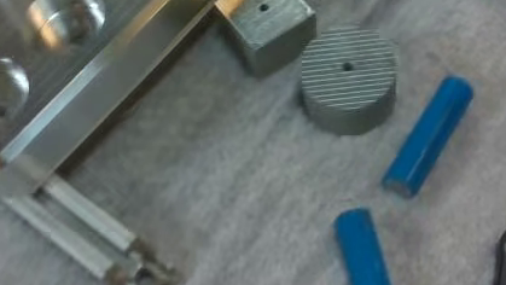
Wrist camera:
<question>What does the round metal disc located at (348,63) measure across?</question>
<answer>4.6 cm</answer>
<question>the depth at the round metal disc located at (348,63)?</question>
<answer>37.2 cm</answer>
